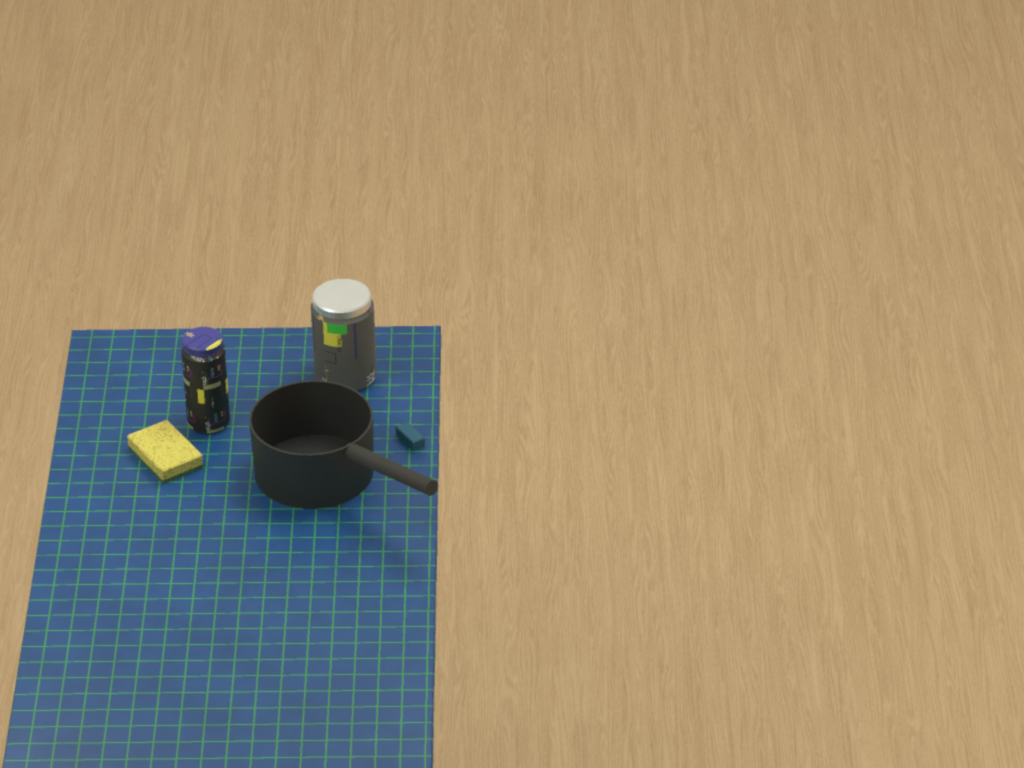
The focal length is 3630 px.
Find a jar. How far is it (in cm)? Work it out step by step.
Location: (344, 333)
Edges: (341, 279), (345, 385)
Size in pixels = sqrt((345 - 341)^2 + (385 - 279)^2) = 106 px
Real size ≈ 15.1 cm
Distance = focal length * real size / size in pixels = 3630 * 15.1 / 106 = 517.1 cm
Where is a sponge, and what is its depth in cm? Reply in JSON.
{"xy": [165, 451], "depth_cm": 502.2}
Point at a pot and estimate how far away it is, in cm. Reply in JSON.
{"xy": [319, 446], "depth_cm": 506.1}
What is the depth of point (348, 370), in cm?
513.7
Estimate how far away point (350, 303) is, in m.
5.095
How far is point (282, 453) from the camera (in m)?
4.905
